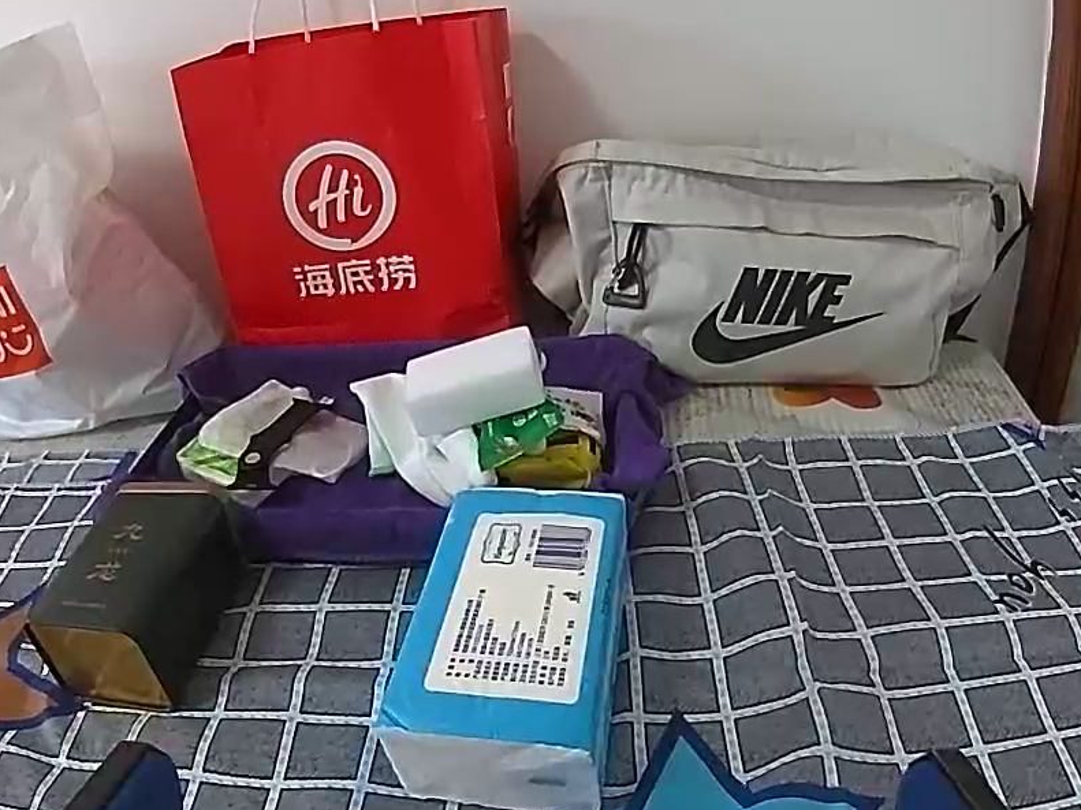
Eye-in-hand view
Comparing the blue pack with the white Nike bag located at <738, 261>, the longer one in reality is the white Nike bag.
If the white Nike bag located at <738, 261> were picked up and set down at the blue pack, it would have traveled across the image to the left.
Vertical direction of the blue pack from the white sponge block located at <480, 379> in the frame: down
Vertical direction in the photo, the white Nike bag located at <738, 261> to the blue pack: down.
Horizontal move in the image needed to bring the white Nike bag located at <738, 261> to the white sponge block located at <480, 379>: left.
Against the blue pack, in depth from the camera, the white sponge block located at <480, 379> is farther.
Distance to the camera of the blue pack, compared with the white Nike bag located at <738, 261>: closer.
